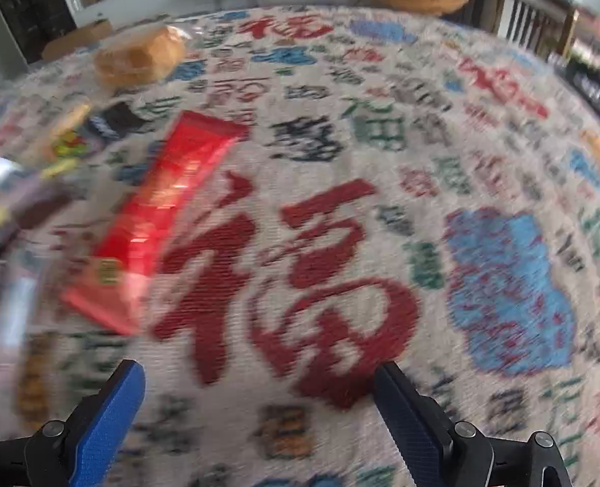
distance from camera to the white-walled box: Not visible.
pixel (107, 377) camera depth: 5.1 in.
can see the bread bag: Yes.
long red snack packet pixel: (170, 207)
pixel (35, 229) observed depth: 7.3 in.
